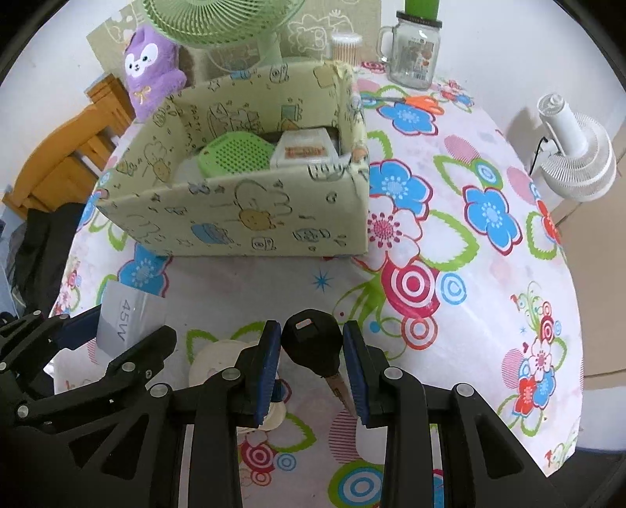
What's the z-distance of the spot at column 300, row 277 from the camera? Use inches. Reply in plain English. Relative to the camera, the spot at column 300, row 277 sits at a depth of 8 inches.
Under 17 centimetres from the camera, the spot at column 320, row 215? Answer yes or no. Yes.
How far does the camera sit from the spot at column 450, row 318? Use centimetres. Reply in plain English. In camera coordinates, the spot at column 450, row 318 has a depth of 17 centimetres.
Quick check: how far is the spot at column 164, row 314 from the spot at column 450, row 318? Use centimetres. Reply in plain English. The straight-line distance between the spot at column 164, row 314 and the spot at column 450, row 318 is 21 centimetres.
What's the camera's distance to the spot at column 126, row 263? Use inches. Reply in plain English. From where the picture was taken, the spot at column 126, row 263 is about 9 inches away.
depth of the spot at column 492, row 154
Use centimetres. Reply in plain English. Measured from the camera, the spot at column 492, row 154 is 23 centimetres away.
